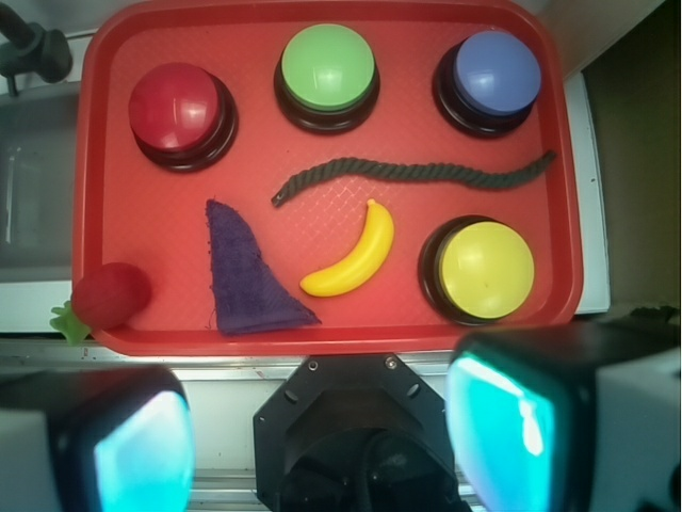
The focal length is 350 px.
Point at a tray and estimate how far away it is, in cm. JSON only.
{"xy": [139, 216], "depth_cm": 28.3}
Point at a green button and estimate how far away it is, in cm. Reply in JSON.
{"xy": [327, 59], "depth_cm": 26.0}
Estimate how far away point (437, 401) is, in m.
0.263
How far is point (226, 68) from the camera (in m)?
0.294
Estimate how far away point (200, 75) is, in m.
0.259
